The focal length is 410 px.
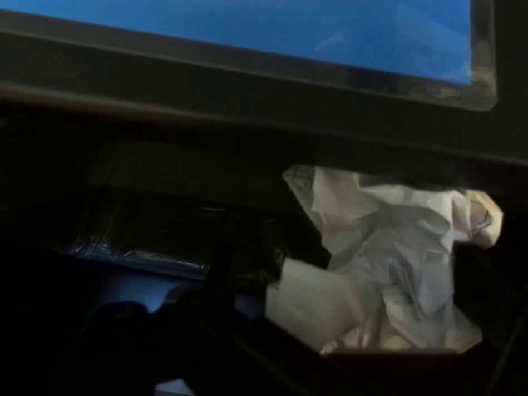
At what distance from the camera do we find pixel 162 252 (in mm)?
493

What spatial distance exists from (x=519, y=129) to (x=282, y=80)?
0.06 metres

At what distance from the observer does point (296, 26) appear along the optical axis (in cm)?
11.5

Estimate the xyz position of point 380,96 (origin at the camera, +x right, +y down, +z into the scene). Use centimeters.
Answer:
(3.1, -2.7, 10.9)

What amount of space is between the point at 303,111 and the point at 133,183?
17.19 inches

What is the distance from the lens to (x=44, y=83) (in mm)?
109

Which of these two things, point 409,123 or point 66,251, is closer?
point 409,123

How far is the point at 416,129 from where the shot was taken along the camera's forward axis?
0.11 m

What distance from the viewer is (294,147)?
0.369 ft

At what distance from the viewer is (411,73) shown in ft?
0.36

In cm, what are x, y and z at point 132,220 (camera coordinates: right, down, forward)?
(-15.9, 2.8, 49.9)

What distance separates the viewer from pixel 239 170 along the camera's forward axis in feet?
1.69

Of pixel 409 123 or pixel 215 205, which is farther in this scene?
pixel 215 205

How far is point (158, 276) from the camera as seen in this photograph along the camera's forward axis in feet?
1.69

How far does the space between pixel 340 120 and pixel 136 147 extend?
453 millimetres

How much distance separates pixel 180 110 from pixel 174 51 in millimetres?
18

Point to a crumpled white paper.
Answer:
(389, 260)
